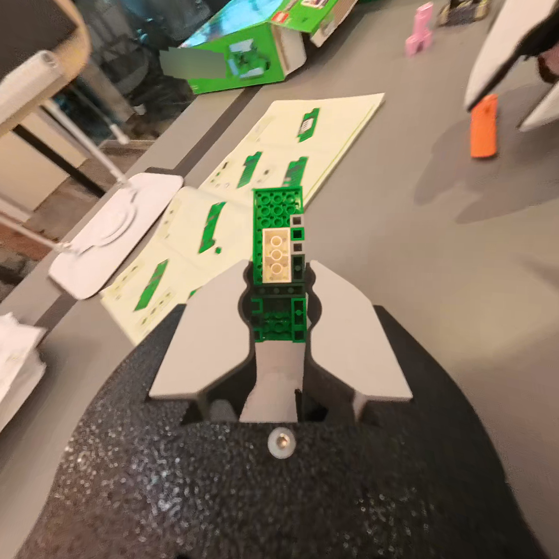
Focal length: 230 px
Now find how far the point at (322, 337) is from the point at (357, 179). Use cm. ~20.9 cm
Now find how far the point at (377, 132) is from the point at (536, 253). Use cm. ~19.1 cm
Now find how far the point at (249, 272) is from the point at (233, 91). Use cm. ~51.9 cm
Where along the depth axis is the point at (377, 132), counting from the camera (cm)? ~26.1 cm
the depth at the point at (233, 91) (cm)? ~47.2 cm
